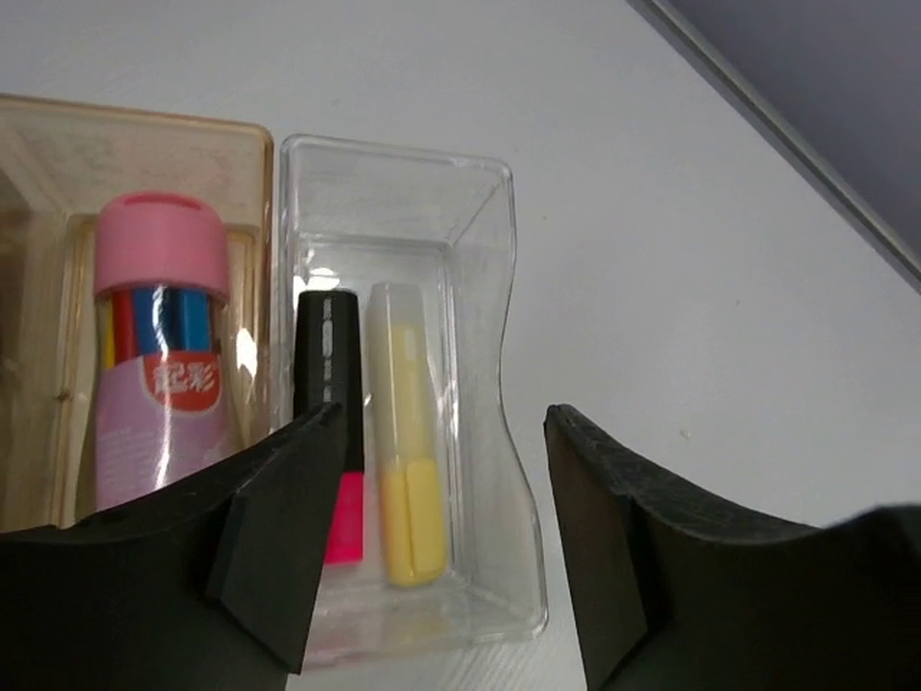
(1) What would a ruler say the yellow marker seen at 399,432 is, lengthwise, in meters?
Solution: 0.121 meters
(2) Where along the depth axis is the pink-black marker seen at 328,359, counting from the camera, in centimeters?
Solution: 21.3 centimeters
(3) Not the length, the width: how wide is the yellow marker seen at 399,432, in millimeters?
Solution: 23 millimeters
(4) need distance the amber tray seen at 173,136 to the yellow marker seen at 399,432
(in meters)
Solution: 0.124 meters
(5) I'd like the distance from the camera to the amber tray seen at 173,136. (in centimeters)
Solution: 17.2 centimeters
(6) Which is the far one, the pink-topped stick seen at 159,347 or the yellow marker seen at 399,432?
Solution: the yellow marker
